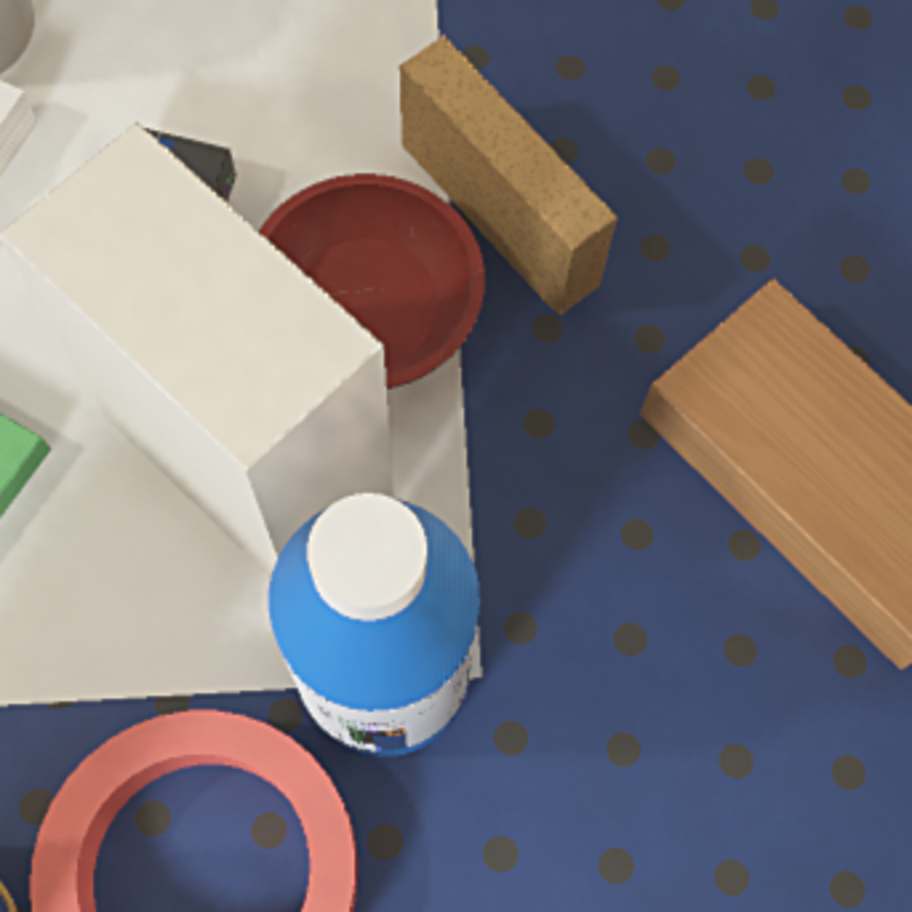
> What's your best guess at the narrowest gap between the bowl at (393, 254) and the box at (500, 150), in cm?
About 1.2 cm.
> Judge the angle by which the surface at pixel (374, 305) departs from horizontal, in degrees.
About 0 deg.
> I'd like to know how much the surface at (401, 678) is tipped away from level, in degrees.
About 62 deg.
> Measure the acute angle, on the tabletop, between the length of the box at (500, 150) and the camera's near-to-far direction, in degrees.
About 43 deg.
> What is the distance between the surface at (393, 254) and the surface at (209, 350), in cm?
About 17.5 cm.
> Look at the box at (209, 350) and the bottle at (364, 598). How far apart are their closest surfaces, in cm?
About 1.3 cm.
